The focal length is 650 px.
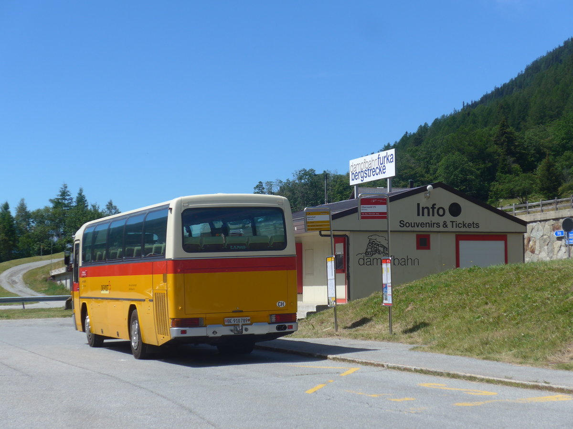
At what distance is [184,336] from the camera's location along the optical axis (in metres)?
12.2

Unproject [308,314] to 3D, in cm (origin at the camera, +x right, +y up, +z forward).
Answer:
(77, -349, 2270)

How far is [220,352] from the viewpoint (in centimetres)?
1516

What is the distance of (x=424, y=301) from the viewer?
1686 centimetres

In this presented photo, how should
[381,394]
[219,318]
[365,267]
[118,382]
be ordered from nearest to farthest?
1. [381,394]
2. [118,382]
3. [219,318]
4. [365,267]

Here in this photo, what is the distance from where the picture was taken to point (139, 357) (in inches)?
552

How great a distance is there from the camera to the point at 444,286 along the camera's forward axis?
691 inches

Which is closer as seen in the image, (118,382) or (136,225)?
(118,382)

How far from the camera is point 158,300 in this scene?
506 inches

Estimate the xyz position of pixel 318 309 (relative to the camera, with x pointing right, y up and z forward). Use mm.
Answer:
(1107, -3322, 22703)

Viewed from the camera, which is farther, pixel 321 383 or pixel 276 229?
pixel 276 229

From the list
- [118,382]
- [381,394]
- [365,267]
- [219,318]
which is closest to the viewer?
[381,394]

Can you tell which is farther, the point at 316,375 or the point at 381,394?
the point at 316,375

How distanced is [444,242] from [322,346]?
13335 mm

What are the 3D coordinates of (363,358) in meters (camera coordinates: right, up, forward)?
(1.43, -2.69, 12.11)

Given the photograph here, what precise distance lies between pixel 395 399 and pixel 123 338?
8.39 m

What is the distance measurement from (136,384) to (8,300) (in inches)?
1280

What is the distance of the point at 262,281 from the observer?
13.1 meters

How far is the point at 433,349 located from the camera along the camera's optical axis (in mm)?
13180

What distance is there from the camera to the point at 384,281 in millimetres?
15438

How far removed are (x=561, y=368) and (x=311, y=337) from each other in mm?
8046

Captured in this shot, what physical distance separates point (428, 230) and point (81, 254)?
45.6 ft

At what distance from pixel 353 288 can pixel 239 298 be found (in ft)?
40.4
